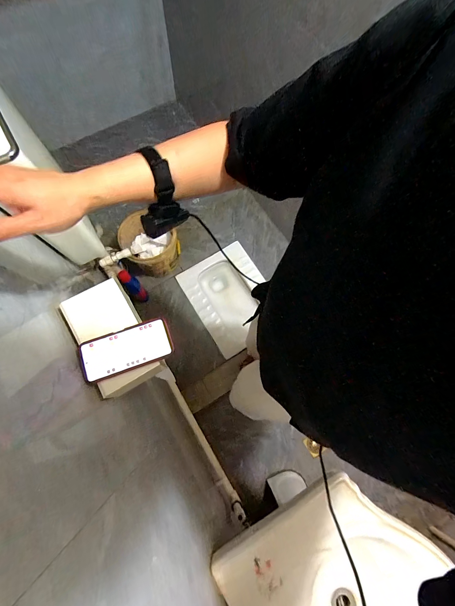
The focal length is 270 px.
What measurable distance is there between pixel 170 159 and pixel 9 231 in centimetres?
19.6

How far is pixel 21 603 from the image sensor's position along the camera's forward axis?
20.1 cm

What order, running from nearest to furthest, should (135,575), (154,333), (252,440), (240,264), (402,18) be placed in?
(402,18), (135,575), (154,333), (252,440), (240,264)

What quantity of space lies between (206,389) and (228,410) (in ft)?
0.517

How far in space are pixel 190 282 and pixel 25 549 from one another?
1235mm

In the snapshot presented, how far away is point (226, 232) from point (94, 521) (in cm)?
133.2

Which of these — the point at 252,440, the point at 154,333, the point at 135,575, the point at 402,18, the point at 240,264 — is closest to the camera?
the point at 402,18

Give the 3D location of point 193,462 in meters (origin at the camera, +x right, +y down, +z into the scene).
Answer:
(-0.115, 0.539, 0.904)

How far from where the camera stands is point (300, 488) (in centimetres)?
119.3

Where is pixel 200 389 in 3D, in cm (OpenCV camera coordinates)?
(-12.6, 40.4, 124.6)

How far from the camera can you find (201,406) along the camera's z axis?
4.063ft

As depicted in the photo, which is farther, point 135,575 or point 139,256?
point 139,256

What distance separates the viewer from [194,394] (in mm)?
1228

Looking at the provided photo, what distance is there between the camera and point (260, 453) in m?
1.268

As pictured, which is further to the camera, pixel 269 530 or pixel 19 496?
pixel 269 530

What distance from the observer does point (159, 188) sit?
346 mm

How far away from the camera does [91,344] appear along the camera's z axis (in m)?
0.494

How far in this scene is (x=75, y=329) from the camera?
53.4 centimetres

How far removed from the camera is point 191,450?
0.923 metres

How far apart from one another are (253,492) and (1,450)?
119.8cm

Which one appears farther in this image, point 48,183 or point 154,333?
point 154,333

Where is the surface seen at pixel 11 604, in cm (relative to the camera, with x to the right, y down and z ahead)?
(-15.7, 21.9, 19.4)

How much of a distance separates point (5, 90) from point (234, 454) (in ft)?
6.354
